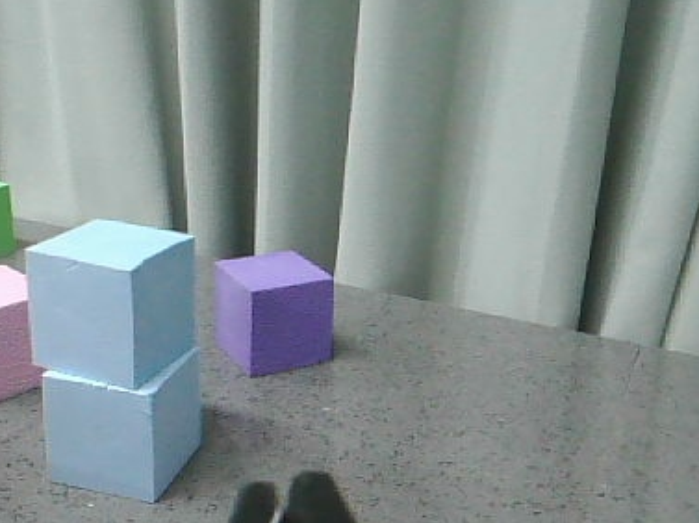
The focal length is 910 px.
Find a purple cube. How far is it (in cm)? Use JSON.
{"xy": [275, 299], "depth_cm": 57.0}
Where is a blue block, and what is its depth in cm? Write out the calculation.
Position in the image: (110, 282)
Edge pixels: (30, 304), (193, 304)
Span in pixels = 193 - 30 = 163 px
Physical span ≈ 8.0 cm
Distance from the camera = focal length · physical span / span in pixels = 910 · 8.0 / 163 = 44.7 cm
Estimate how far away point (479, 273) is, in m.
0.71
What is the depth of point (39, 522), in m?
0.44
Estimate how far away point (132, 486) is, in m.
0.45
